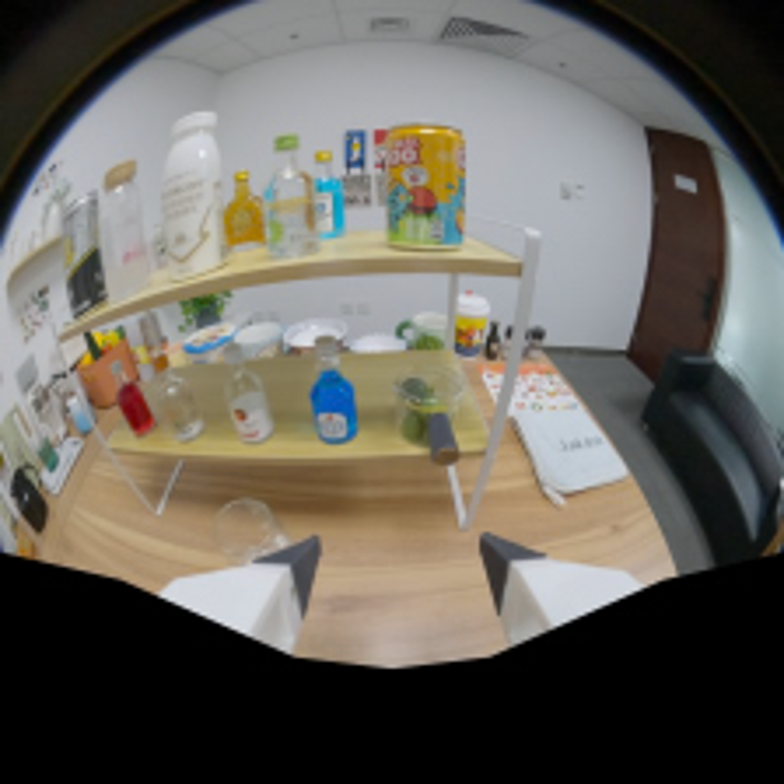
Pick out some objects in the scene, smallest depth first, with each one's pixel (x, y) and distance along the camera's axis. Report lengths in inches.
- white bottle: [190, 201]; 5.8 in
- yellow tin can: [425, 166]; 5.8 in
- clear glass bottle: [292, 225]; 6.9 in
- two-tier wooden shelf rack: [362, 253]; 7.2 in
- clear glass bottle: [173, 390]; 9.8 in
- clear glass bottle: [243, 218]; 9.9 in
- blue liquid bottle: [330, 218]; 10.0 in
- blue liquid bottle: [334, 404]; 10.0 in
- clear glass bottle: [250, 411]; 10.1 in
- clear glass cup: [246, 530]; 10.8 in

